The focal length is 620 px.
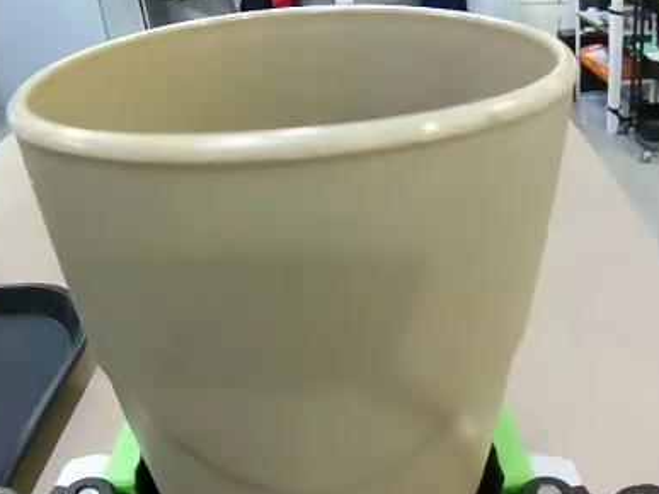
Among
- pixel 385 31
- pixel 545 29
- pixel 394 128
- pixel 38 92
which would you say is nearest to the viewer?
pixel 394 128

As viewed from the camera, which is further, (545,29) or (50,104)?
(545,29)

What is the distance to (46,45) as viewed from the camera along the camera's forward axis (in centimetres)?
351.6

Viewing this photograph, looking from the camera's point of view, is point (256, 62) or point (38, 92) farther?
point (256, 62)

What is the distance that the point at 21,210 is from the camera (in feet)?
1.481

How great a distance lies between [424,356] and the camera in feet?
0.236

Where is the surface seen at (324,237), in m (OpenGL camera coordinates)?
(0.000, 0.001, -0.060)

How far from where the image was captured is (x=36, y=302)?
31.7 centimetres

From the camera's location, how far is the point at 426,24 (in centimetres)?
10.7

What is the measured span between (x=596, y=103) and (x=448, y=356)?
10.353 ft

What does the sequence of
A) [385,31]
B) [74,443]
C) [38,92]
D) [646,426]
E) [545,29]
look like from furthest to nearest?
1. [545,29]
2. [74,443]
3. [646,426]
4. [385,31]
5. [38,92]

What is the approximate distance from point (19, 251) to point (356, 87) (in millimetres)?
353

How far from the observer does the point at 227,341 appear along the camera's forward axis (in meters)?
0.067

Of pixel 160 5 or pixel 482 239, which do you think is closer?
pixel 482 239

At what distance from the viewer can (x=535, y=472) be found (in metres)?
0.107

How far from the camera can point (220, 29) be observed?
114 mm

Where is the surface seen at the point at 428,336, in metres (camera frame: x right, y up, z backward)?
(0.011, -0.010, -0.070)

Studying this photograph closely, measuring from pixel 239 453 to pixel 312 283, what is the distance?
3.1cm

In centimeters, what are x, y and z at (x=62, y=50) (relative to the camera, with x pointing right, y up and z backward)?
(-169.8, 125.0, -352.8)

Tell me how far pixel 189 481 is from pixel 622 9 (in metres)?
2.711

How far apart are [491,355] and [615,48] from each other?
2.724 metres

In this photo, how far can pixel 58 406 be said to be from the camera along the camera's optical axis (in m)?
0.250

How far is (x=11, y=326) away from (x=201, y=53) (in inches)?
10.32
